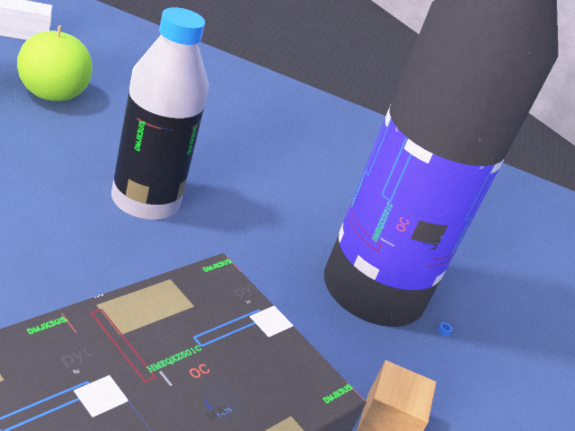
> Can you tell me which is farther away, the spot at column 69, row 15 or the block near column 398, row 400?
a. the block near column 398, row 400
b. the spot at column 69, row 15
b. the spot at column 69, row 15
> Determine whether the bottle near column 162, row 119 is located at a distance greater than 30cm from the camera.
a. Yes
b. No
a. Yes
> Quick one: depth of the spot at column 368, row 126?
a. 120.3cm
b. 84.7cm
b. 84.7cm
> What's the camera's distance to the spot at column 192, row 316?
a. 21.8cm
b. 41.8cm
b. 41.8cm
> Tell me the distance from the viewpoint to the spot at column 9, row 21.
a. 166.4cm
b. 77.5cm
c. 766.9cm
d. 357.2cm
b. 77.5cm
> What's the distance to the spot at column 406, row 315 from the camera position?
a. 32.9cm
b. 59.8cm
b. 59.8cm
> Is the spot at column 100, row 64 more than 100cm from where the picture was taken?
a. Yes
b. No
b. No
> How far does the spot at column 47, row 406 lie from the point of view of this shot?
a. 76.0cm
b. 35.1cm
b. 35.1cm
